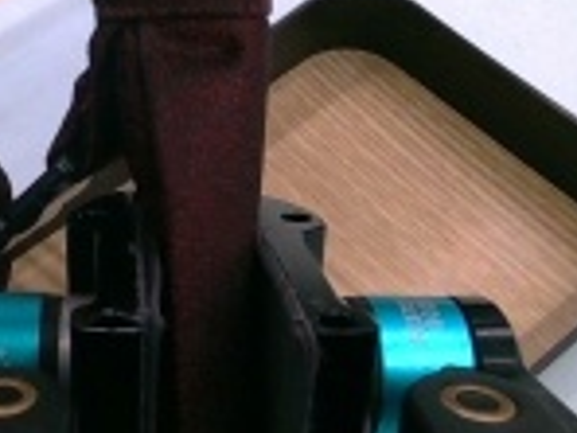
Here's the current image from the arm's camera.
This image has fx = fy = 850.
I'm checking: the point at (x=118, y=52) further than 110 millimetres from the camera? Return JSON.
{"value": false}
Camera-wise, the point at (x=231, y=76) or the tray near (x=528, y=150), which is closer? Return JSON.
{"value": "point at (x=231, y=76)"}
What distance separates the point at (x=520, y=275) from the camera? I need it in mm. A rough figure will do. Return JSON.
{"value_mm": 205}
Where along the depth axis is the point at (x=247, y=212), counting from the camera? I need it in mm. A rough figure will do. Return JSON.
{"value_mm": 92}
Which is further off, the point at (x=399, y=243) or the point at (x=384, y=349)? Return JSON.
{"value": "point at (x=399, y=243)"}
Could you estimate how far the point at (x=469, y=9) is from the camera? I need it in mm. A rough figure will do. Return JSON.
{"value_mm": 259}
